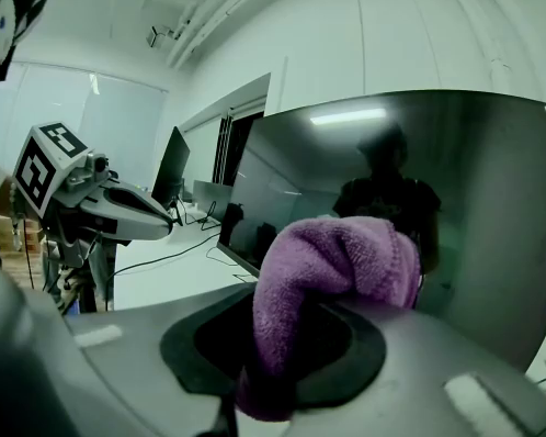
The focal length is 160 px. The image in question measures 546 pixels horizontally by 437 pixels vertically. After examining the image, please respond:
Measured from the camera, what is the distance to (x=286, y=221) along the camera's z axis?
0.970ft

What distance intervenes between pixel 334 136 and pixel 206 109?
1.830 meters

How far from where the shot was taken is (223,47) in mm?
1387

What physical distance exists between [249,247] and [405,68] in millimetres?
854

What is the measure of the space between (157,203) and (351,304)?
23.9 centimetres

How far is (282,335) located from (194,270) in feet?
1.632

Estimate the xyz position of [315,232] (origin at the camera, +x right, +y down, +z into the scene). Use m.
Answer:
(0.021, 0.007, 0.083)

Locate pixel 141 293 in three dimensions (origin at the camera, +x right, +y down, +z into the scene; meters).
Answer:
(-0.315, 0.190, 0.331)

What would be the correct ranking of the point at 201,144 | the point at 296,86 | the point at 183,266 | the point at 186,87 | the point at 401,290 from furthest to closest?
1. the point at 186,87
2. the point at 201,144
3. the point at 296,86
4. the point at 183,266
5. the point at 401,290

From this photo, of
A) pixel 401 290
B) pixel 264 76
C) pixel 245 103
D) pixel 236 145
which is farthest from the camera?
pixel 236 145

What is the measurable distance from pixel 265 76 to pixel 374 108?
1051 mm

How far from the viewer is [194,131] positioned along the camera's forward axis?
207.7 cm

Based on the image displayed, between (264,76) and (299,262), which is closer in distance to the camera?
(299,262)

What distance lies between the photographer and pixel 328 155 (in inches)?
9.99

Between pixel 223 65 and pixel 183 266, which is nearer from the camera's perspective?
pixel 183 266

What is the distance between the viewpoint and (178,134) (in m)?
0.582

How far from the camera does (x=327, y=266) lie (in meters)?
0.077

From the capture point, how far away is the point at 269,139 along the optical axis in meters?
0.358

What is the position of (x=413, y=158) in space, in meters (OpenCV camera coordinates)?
(0.182, -0.073, 0.166)

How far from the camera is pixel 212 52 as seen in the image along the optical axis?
160.8 centimetres

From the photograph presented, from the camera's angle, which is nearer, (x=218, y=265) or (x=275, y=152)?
(x=275, y=152)

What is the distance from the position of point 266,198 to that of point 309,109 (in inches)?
8.01

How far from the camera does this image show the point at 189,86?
2.082 metres
